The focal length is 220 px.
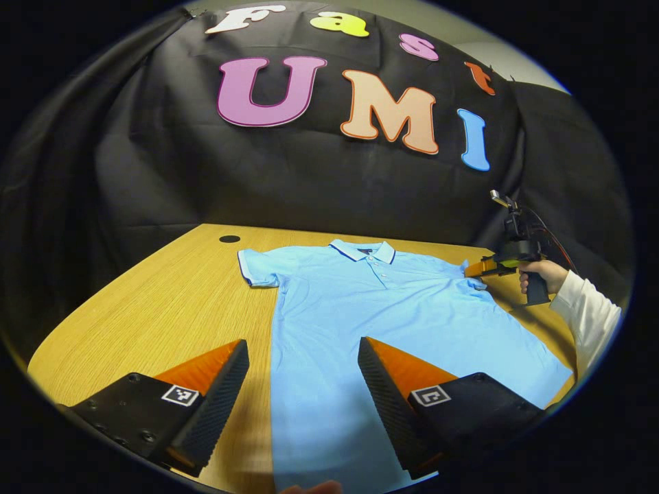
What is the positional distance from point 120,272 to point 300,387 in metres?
0.767

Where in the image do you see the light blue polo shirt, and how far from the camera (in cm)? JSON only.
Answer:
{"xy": [389, 322], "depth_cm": 26.7}

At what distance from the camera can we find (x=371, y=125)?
1.753 ft

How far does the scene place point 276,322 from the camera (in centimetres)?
24.5

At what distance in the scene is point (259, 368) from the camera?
17.2 centimetres

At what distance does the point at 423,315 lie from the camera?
0.286 meters

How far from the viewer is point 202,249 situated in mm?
425

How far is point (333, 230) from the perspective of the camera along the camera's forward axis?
63.2cm

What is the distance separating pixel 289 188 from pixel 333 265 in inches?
11.37

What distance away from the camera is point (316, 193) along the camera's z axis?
0.584 metres

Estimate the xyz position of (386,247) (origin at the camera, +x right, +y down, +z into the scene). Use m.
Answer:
(0.142, 0.000, 0.529)

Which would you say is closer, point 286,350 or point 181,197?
point 286,350

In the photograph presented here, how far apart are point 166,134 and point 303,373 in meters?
0.739

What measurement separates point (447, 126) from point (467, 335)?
70.5 centimetres

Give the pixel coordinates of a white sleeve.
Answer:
(588, 317)

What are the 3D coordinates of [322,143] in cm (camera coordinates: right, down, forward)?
(-1.1, -32.1, 53.6)

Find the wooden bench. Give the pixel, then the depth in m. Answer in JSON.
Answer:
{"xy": [169, 309], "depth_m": 0.221}

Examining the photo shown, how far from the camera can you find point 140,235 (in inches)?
19.57

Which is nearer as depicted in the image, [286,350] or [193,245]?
[286,350]

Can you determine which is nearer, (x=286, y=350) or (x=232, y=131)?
(x=286, y=350)
